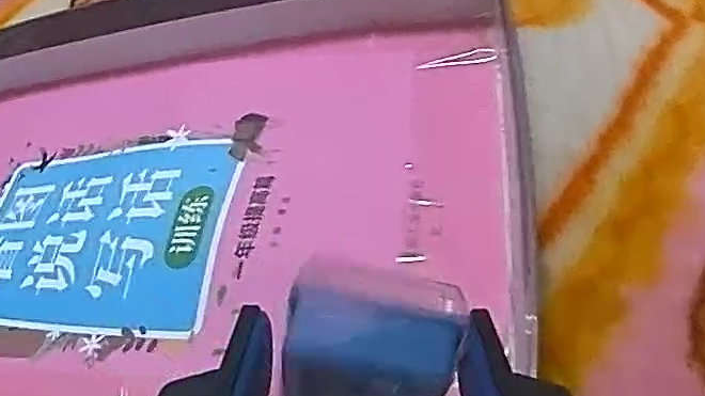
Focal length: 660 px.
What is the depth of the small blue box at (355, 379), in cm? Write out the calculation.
True size ~ 2.8 cm
Edges: (283, 368), (443, 394)
Size in pixels = sqrt((443 - 283)**2 + (394 - 368)**2) = 162 px
Distance = focal length * true size / size in pixels = 660 * 2.8 / 162 = 11.4 cm
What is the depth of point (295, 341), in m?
0.11
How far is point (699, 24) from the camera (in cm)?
23.3
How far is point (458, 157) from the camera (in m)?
0.22
